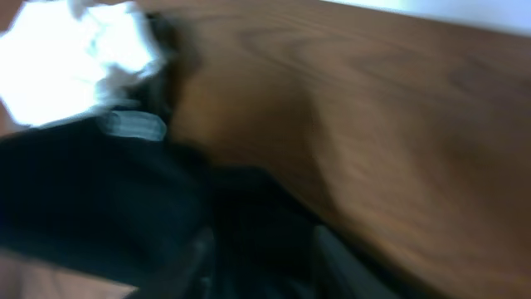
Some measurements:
- What translation, sideways and vertical only, points the jaws at the white garment seen at (78, 53) (mm)? Tell me briefly.
- Jog 256 mm left and 38 mm up.
- If the gripper moves 400 mm in the direction it points, is it still short of the white garment seen at (78, 53), or not? Yes or no?
- no
